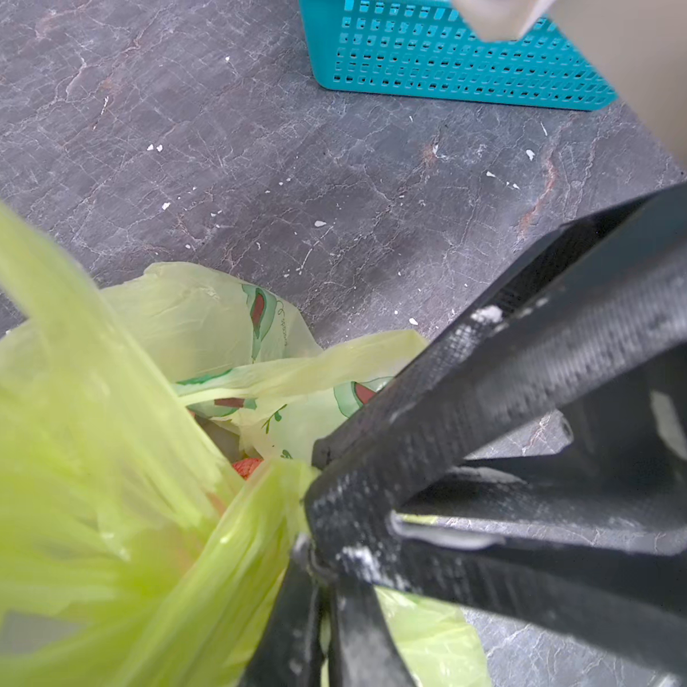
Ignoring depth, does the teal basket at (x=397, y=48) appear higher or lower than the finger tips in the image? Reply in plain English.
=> In the image, the teal basket at (x=397, y=48) appears higher than the finger tips.
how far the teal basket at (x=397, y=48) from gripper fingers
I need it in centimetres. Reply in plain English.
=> Distance from the fingertips to the teal basket at (x=397, y=48): 33.3 centimetres.
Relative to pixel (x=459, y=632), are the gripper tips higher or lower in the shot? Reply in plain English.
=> In the shot, the gripper tips appear higher than pixel (x=459, y=632).
